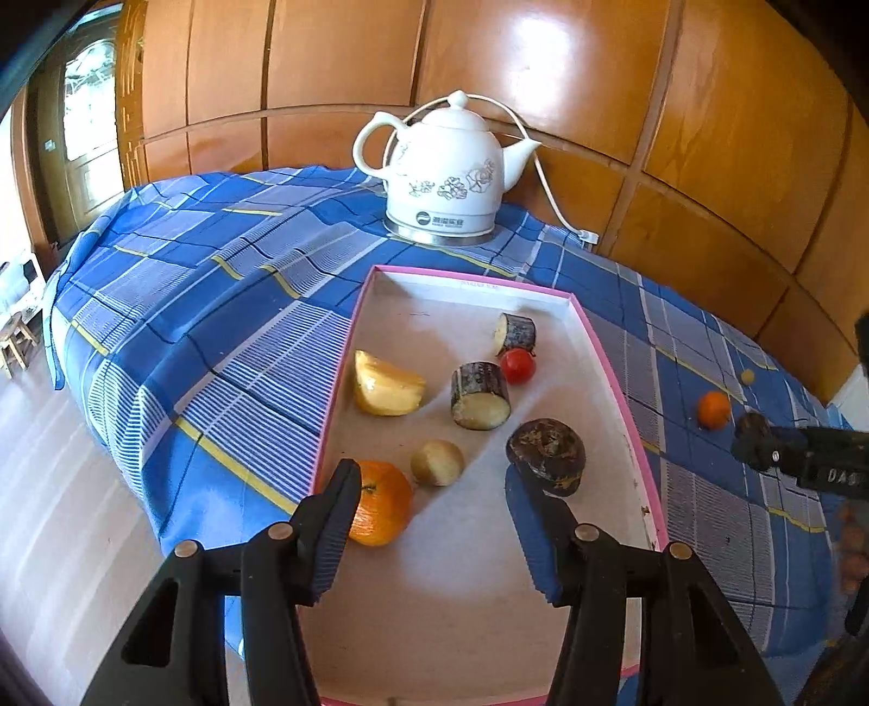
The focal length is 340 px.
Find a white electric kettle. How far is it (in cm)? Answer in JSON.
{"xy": [448, 175], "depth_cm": 32.6}
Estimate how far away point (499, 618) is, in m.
0.132
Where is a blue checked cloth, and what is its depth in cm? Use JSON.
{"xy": [215, 265], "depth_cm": 28.9}
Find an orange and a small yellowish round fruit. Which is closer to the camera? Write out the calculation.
Orange: at (381, 518), depth ≈ 13.5 cm
Small yellowish round fruit: at (439, 461), depth ≈ 16.6 cm
Depths: 13.5 < 16.6
Closer: orange
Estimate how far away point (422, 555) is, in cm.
15.2
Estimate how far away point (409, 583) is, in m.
0.141
